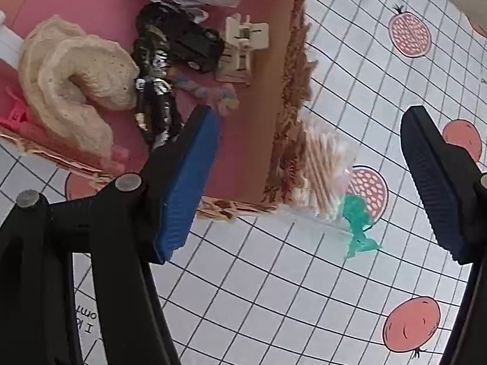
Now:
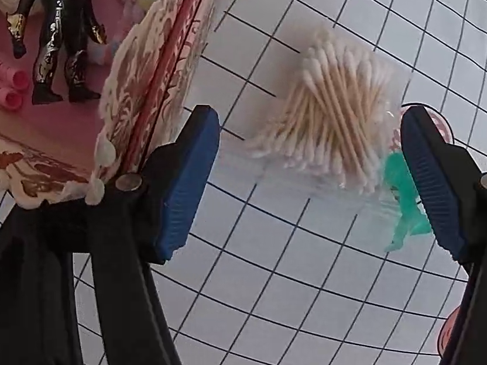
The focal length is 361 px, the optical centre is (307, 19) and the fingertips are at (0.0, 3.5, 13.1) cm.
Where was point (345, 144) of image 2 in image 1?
[318, 187]
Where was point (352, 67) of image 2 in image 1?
[323, 141]
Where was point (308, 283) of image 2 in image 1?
[292, 282]
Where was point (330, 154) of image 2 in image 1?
[309, 193]
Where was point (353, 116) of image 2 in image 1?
[323, 170]
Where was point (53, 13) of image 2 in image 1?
[162, 110]
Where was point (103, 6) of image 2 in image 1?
[181, 100]
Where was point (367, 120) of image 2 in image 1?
[332, 174]
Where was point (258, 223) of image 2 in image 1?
[260, 239]
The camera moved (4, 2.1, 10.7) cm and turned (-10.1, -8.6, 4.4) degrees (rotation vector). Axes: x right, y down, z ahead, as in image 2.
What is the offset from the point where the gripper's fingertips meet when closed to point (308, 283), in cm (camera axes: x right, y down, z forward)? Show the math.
Same point in image 1: (292, 282)
Lens distortion: too large to triangulate
Estimated depth ≈ 15.8 cm
Right of the camera ≈ 0.1 cm
Down from the camera ≈ 14.4 cm
Offset = (right, down, depth) − fingertips = (0.1, 14.4, 15.8) − (0.0, 3.5, 13.1) = (0.1, 10.9, 2.7) cm
Is that point where the fingertips would close? no
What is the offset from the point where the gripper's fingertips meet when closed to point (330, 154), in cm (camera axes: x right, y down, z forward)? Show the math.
Same point in image 1: (309, 193)
Lens distortion: large, but it mostly cancels out here
Corrected for the turn = (309, 193) rotated by (10.1, 8.6, -4.4) degrees = (372, 119)
Disparity in x = 372 − 330 = 42 px
Pixels from centre = 372 − 307 = 65 px
Depth = (focal length × move right − pixels from centre × move ahead) ÷ disparity = (361 × 4 − 65 × 10.7) ÷ 42 = (1444 − 695.5) ÷ 42 = 748.5 ÷ 42 = 17.8 cm
Right of the camera ≈ 1.2 cm
Down from the camera ≈ 7.0 cm
Offset = (right, down, depth) − fingertips = (1.2, 7.0, 17.8) − (0.0, 3.5, 13.1) = (1.2, 3.5, 4.7) cm
Is that point where the fingertips would close? no
